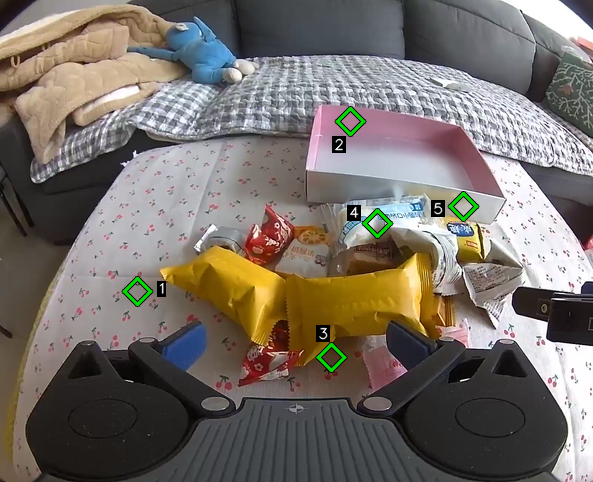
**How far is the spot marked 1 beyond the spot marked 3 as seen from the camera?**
Approx. 1.8 in

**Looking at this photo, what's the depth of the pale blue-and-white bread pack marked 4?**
Approx. 9.4 in

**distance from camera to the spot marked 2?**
Approx. 16.5 in

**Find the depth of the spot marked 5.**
Approx. 11.3 in

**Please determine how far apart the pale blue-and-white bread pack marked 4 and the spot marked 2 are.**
Approx. 10.5 in

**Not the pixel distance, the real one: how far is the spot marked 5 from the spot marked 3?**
Approx. 9.3 in

